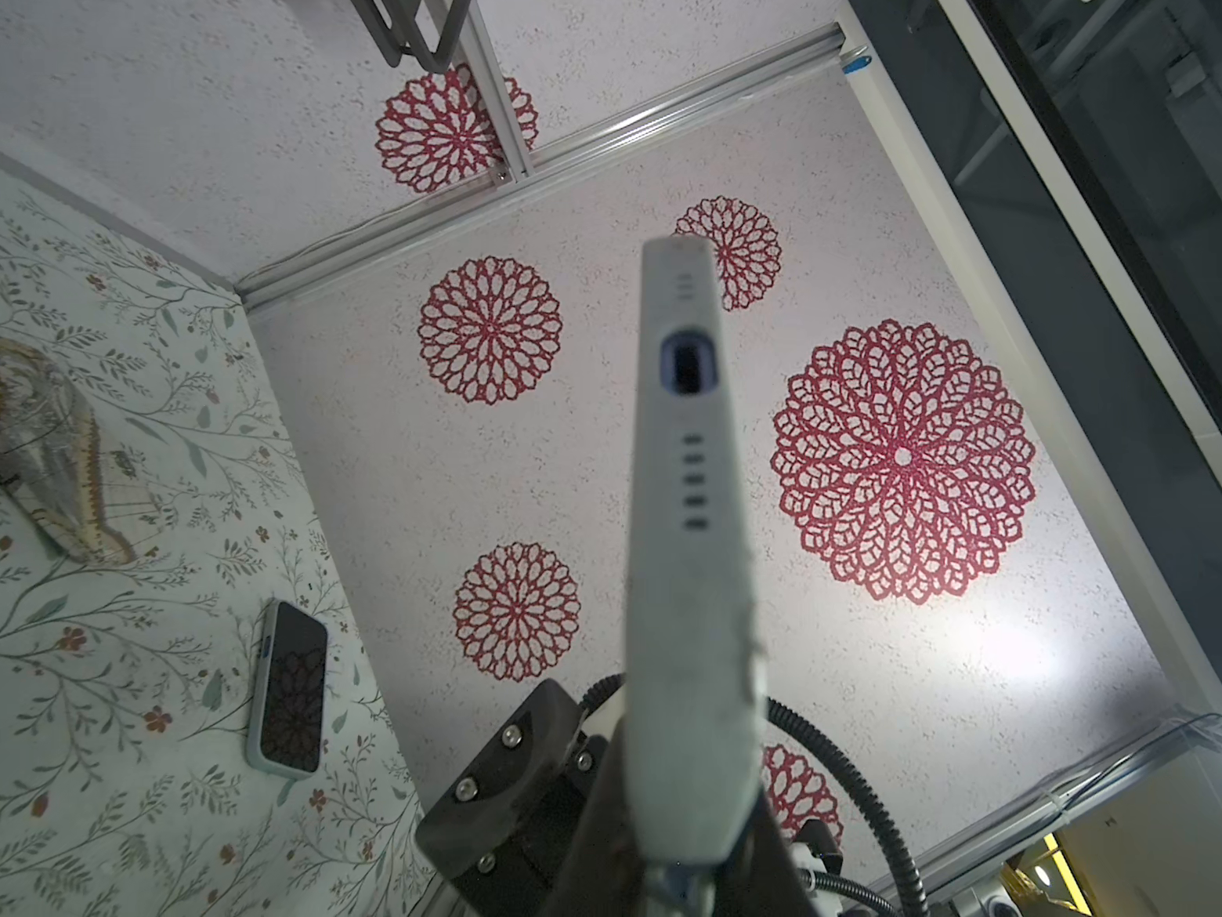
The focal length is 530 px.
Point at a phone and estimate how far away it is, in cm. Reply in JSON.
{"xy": [285, 732], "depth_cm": 45.4}
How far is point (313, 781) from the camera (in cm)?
47.4
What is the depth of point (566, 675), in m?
0.701
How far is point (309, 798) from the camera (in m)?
0.462
